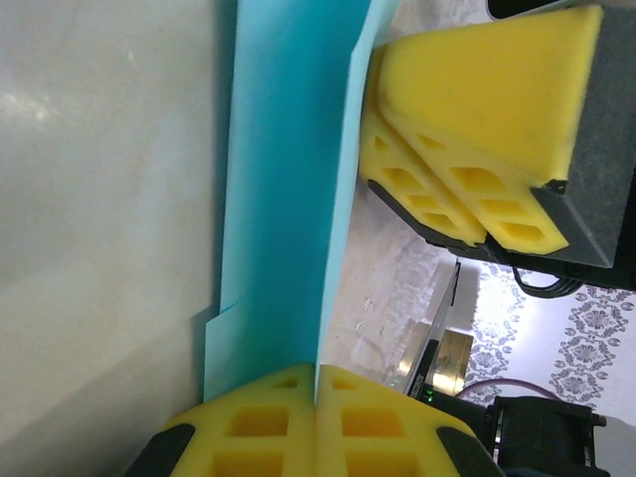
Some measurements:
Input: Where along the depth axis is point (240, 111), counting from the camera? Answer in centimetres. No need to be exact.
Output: 6 cm
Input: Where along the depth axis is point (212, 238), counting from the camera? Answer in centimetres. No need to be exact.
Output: 7 cm
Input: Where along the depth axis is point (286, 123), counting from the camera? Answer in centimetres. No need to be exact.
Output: 7 cm
